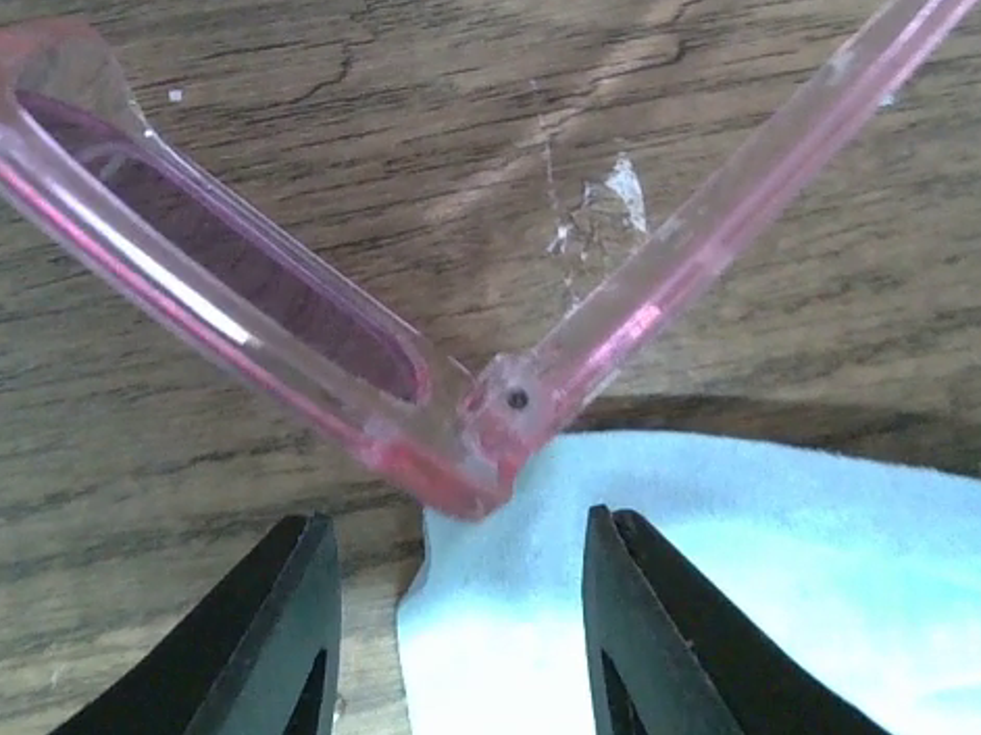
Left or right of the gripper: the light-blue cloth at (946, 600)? right
